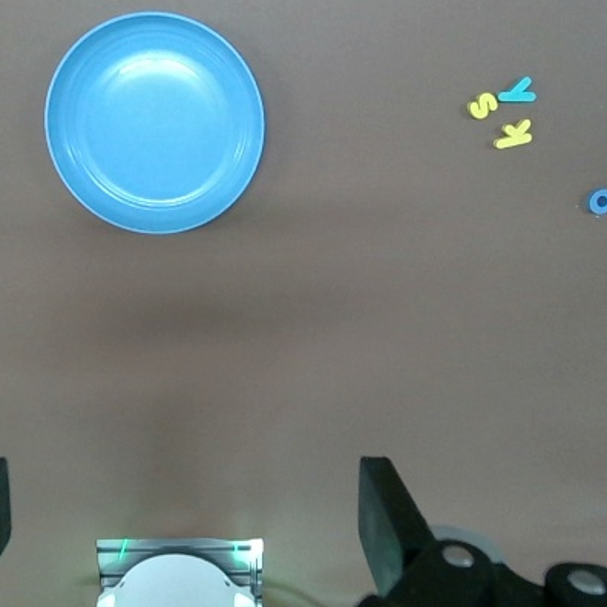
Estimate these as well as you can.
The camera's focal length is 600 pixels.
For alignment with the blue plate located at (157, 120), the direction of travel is left.
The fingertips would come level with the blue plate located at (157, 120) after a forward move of 40.0 centimetres.
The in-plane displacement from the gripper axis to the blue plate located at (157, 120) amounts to 5.2 centimetres left and 14.4 centimetres up.
